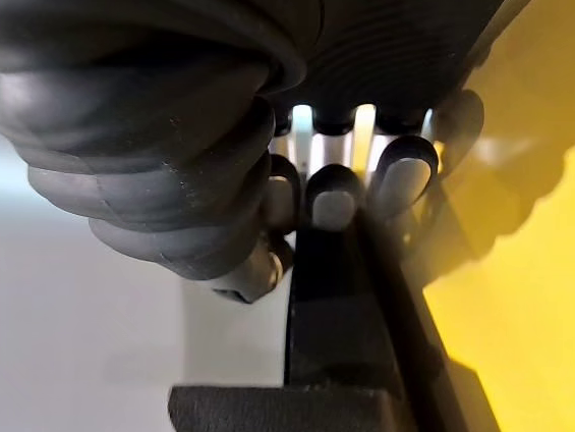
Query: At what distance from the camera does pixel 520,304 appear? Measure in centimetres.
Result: 7.2 centimetres.
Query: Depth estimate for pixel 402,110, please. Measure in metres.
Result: 0.093 metres.
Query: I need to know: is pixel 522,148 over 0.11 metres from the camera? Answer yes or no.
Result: No.
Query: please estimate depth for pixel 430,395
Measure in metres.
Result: 0.081 metres.
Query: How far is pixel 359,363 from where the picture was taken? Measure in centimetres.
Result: 7.0 centimetres.
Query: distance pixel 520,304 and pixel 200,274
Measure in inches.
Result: 3.0 inches.
